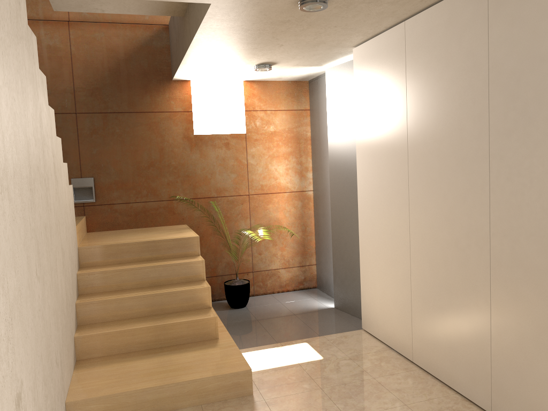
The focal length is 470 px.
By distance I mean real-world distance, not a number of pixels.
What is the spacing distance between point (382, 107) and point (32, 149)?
2.47m

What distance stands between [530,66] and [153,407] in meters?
2.89

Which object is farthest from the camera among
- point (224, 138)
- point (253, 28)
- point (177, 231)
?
point (224, 138)

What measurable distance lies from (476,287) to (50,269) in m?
2.47

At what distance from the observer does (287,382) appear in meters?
3.33

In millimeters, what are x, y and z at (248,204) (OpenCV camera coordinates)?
(-304, -16, 5554)

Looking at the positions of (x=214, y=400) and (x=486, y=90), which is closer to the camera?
(x=486, y=90)

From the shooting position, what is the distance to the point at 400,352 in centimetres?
369

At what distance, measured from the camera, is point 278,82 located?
18.2 feet

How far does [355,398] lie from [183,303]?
1.58 metres

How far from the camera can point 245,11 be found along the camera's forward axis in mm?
2996

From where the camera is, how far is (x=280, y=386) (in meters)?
3.28

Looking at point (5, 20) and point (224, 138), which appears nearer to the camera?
point (5, 20)

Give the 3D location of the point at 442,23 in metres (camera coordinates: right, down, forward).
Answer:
(1.05, -1.13, 2.94)

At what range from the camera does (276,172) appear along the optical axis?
5.63m

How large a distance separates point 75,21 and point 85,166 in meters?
1.52

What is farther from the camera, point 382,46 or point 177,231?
point 177,231

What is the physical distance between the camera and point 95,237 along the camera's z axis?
4663mm

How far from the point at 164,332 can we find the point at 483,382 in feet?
7.32

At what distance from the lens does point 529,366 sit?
8.13 feet

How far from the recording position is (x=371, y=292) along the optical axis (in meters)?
4.08

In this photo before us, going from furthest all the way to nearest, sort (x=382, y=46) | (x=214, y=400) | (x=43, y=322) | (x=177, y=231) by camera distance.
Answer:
(x=177, y=231) → (x=382, y=46) → (x=214, y=400) → (x=43, y=322)

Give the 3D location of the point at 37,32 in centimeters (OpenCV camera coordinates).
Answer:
(-238, -174, 478)
